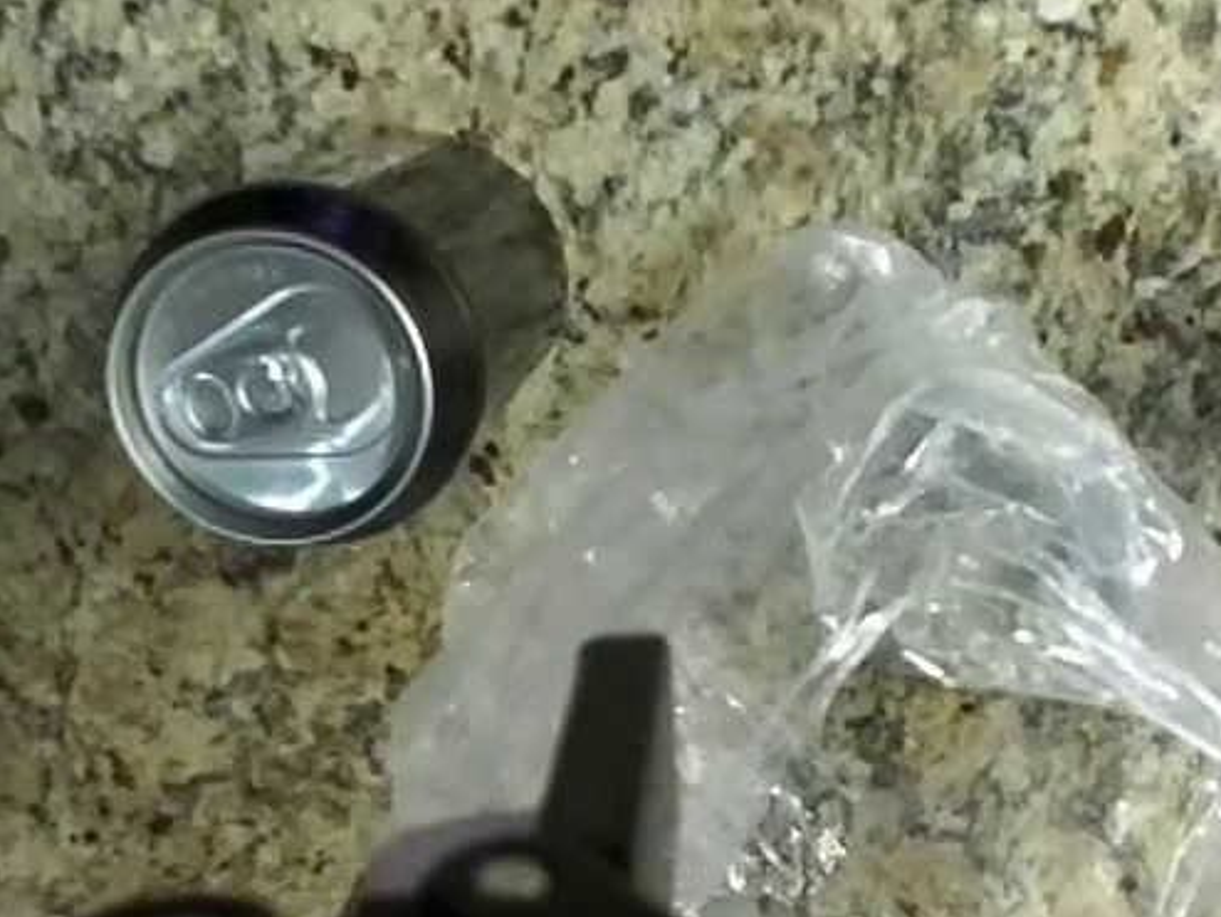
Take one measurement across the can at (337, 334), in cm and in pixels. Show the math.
Actual span ≈ 6.0 cm
Edge pixels: (303, 180), (380, 530)
Span in the image = √((380 - 303)² + (530 - 180)²) = 358 px
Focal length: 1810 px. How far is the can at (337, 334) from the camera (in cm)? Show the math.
Depth = focal length × actual span / span in the image = 1810 × 6.0 / 358 = 30.3 cm
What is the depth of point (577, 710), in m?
0.141
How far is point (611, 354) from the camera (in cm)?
42.4
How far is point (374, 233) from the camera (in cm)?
30.3
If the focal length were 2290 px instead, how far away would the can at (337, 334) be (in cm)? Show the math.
Depth = focal length × actual span / span in the image = 2290 × 6.0 / 358 = 38.4 cm
